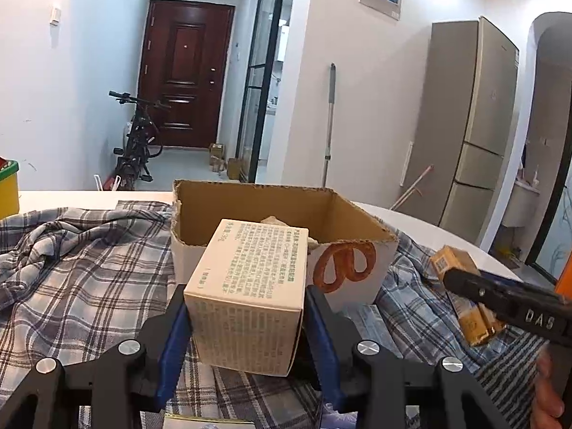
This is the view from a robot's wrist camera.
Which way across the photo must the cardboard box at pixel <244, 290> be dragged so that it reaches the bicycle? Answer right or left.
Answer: Left.
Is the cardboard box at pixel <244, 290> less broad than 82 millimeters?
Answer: Yes.
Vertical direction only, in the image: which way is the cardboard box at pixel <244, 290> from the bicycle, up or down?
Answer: Down.
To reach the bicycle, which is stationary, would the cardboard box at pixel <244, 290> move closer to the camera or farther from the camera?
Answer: Farther.
